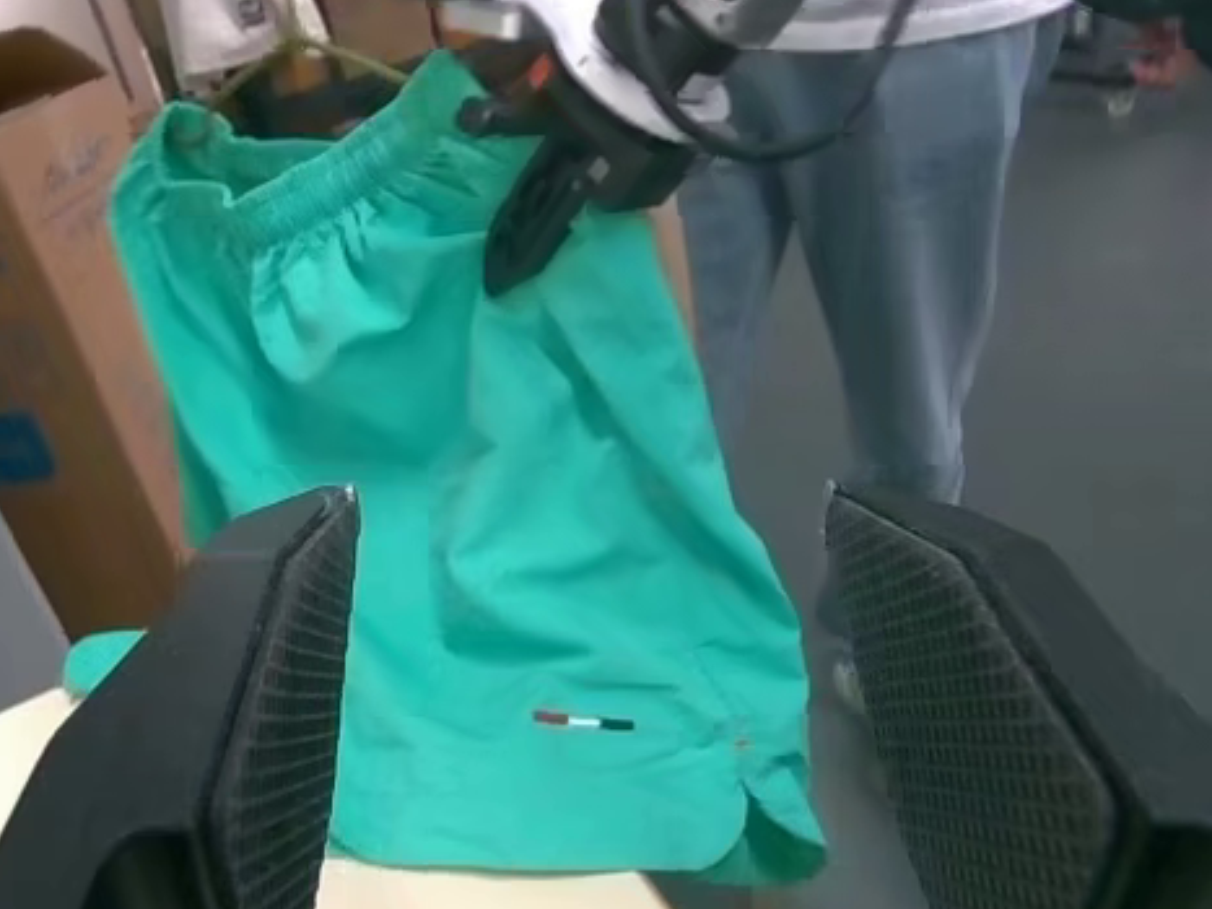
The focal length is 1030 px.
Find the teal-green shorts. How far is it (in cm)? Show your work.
Pixel: (463, 531)
Endpoints: (328, 141), (607, 872)
Span in the image = sqrt((607 - 328)^2 + (872 - 141)^2) = 782 px
True span: about 29.6 cm
Depth = focal length * true span / span in the image = 1030 * 29.6 / 782 = 39.0 cm
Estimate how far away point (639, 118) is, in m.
0.343
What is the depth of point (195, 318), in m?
0.431
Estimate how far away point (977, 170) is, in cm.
85.1
